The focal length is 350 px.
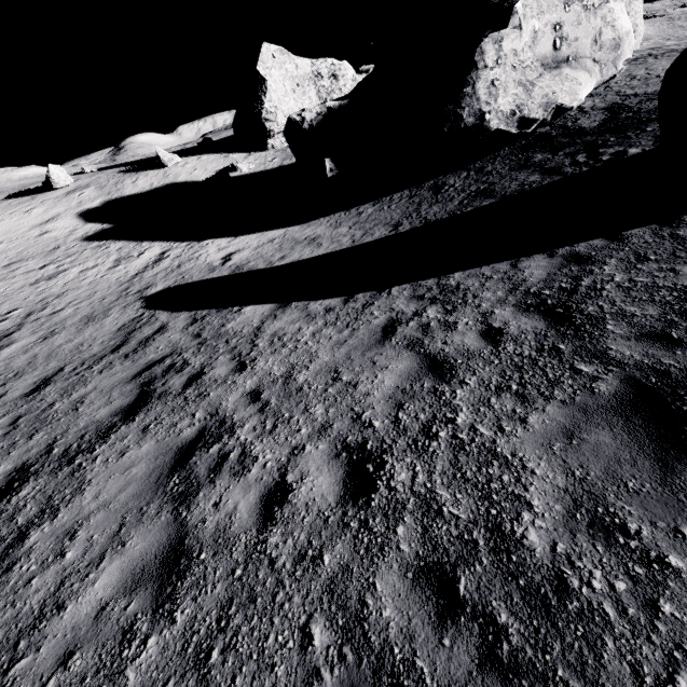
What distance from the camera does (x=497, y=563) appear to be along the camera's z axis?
107 inches

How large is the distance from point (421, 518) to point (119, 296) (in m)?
15.2

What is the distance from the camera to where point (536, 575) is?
258 centimetres

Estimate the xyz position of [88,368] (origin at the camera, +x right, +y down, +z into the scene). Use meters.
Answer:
(-6.68, 0.65, 9.05)

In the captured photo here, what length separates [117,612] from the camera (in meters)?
3.29

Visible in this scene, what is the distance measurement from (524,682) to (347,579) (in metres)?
1.37

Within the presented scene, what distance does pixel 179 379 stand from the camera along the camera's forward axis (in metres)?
7.37

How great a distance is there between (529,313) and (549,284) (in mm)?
1075

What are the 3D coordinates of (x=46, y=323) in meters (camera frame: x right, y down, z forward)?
(-11.10, -0.76, 12.90)

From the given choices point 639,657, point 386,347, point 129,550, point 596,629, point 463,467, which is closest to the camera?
point 639,657

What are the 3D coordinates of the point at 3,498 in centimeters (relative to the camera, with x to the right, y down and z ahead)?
(-522, 239, 529)

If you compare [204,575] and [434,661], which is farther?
[204,575]

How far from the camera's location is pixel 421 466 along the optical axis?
3776mm

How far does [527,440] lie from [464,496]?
97 cm

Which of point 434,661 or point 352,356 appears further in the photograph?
point 352,356

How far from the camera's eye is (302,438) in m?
4.73

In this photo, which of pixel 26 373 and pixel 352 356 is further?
pixel 26 373

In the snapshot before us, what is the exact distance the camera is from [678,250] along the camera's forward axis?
5919 mm

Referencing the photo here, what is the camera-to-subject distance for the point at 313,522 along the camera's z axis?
3.56 meters

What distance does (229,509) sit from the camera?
4.01 metres

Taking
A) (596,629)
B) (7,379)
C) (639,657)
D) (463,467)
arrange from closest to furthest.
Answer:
(639,657)
(596,629)
(463,467)
(7,379)

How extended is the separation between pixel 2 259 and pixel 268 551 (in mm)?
26759

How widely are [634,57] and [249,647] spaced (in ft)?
135
